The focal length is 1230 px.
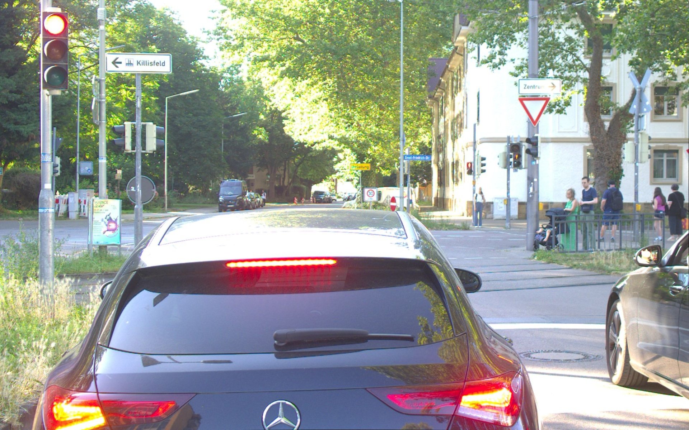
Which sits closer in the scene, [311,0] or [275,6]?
[311,0]

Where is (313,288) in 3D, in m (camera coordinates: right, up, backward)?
(-0.10, -0.26, -4.09)

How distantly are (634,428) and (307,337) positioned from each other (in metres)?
4.43

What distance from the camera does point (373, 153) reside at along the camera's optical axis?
6744 centimetres

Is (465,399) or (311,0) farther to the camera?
(311,0)

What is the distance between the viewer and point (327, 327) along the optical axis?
12.7 feet

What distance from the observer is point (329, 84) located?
7144cm

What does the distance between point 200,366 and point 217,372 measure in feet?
0.46

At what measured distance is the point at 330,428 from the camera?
3516 mm

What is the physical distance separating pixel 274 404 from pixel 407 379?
0.43 meters

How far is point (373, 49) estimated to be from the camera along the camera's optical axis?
201 ft

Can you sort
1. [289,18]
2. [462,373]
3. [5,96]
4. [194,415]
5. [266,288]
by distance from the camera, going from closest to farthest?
[194,415] < [462,373] < [266,288] < [5,96] < [289,18]

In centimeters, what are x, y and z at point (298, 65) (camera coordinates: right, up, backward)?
(-264, 882, -7487)

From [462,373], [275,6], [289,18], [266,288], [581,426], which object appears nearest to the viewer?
[462,373]

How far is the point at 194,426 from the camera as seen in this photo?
11.7 feet

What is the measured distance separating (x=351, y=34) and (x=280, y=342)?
2362 inches

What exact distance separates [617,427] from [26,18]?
58621mm

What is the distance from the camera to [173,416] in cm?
367

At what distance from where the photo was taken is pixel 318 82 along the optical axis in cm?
6904

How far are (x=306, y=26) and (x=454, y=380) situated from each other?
60.0m

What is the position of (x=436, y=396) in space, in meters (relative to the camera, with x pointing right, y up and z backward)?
(0.28, -0.55, -3.64)

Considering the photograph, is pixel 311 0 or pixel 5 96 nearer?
pixel 5 96

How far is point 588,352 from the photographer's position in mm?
11212
